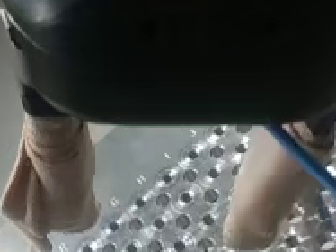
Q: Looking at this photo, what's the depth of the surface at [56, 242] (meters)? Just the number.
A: 0.308
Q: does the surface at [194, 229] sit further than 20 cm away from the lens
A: yes
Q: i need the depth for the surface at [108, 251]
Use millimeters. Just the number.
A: 290
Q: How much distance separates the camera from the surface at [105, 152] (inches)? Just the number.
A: 13.3
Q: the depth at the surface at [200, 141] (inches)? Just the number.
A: 12.2
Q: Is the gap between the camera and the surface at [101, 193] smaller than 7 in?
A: no
